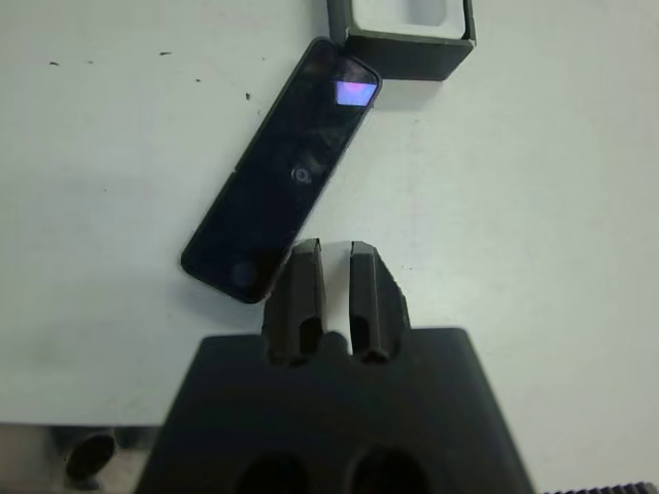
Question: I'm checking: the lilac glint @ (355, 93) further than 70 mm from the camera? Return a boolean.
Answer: true

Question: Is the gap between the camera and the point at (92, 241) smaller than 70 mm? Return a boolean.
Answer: false

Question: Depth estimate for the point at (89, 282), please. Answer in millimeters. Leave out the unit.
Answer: 98

